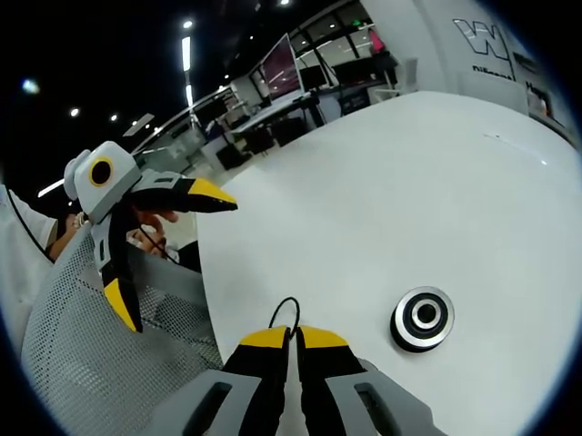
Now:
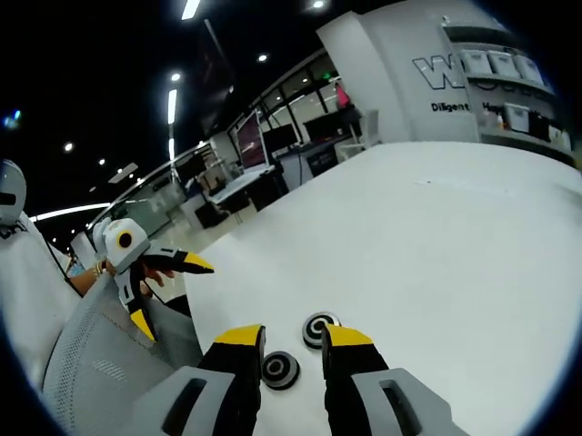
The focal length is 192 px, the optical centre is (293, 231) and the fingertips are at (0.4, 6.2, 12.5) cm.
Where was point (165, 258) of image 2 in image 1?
[160, 192]
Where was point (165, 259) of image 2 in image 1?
[162, 193]
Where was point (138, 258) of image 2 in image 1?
[123, 197]
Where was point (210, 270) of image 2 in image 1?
[230, 204]
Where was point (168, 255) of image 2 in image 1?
[165, 187]
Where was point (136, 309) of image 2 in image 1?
[111, 279]
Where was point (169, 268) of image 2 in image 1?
[169, 208]
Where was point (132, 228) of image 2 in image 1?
[112, 154]
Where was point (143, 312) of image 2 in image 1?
[120, 284]
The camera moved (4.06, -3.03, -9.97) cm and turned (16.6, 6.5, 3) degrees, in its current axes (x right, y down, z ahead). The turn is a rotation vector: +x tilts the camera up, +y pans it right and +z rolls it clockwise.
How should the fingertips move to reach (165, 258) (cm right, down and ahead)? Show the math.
Match in image 1: (160, 192)
Lens distortion: too large to triangulate
Estimated depth ≈ 23.9 cm
Right of the camera ≈ -19.1 cm
Down from the camera ≈ 4.0 cm
Offset = (right, down, depth) − fingertips = (-19.1, 4.0, 23.9) − (0.4, 6.2, 12.5) = (-19.5, -2.2, 11.4) cm
Is that point where the fingertips would close? no
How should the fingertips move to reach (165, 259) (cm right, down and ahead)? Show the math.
Match in image 1: (162, 193)
Lens distortion: noticeable, but triangulation still works here
With the camera's turn undone = (162, 193) rotated by (-16.6, -6.5, -3) degrees = (128, 256)
Parallax in x = 128 − 165 = -37 px
Pixels from centre = 128 − 293 = -165 px
Depth = (focal length × move right − pixels from centre × move ahead) / parallax = (192 × 4.06 − (-165) × (-9.97)) / (-37) = (779.52 − 1645.05) / (-37) = -865.53 / (-37) = 23.4 cm
Right of the camera ≈ -18.5 cm
Down from the camera ≈ 4.1 cm
Offset = (right, down, depth) − fingertips = (-18.5, 4.1, 23.4) − (0.4, 6.2, 12.5) = (-18.9, -2.1, 10.9) cm
Is that point where the fingertips would close? no
